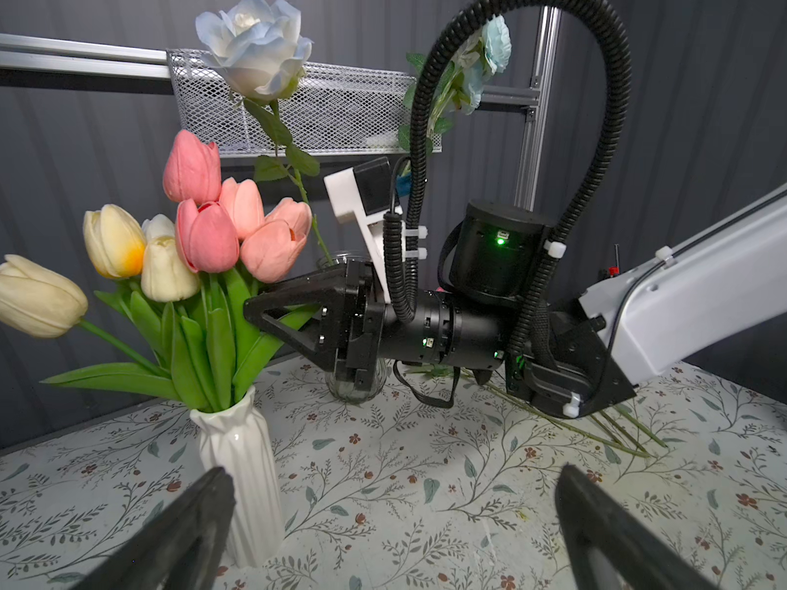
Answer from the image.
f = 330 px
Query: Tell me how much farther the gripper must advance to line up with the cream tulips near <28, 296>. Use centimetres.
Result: 9.4 centimetres
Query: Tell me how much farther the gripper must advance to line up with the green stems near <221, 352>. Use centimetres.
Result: 13.6 centimetres
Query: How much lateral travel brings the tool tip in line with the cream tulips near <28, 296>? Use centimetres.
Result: 19.4 centimetres to the left
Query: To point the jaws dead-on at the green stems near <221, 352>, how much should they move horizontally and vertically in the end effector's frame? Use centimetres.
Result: 12.4 centimetres to the left, 5.7 centimetres down
